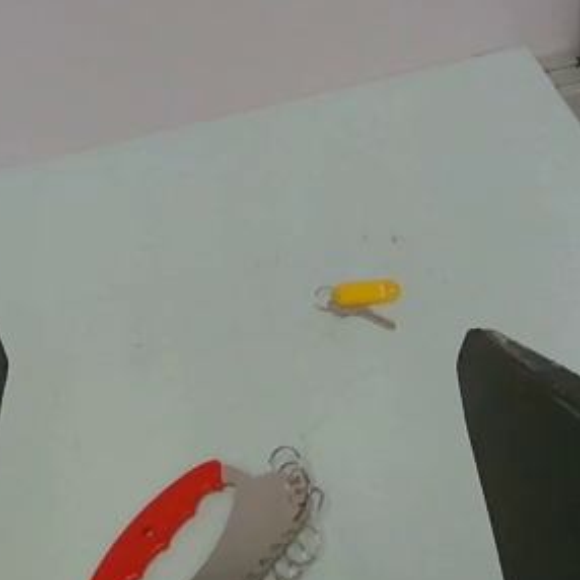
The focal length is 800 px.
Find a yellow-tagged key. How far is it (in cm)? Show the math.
Position in the image: (382, 291)
Opposite edges: (331, 294), (400, 294)
Span in pixels = 400 - 331 = 69 px
Real span: about 4.7 cm
Distance from the camera = focal length * real span / span in pixels = 800 * 4.7 / 69 = 54.5 cm
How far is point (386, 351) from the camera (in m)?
0.515
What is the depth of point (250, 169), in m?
0.698
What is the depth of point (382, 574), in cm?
40.9
